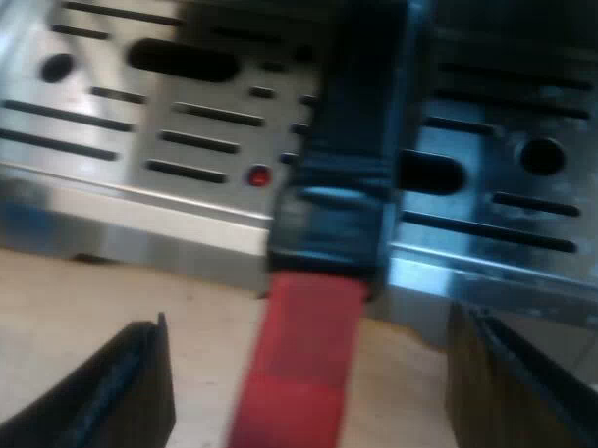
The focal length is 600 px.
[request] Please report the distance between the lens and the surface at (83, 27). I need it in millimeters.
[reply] 300 millimeters.
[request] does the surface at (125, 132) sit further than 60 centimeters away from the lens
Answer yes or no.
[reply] No.
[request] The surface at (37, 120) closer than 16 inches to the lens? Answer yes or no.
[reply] Yes.
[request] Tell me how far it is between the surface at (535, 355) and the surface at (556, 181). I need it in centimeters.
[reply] 16.2 centimeters.
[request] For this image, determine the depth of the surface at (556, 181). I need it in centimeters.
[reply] 23.8 centimeters.
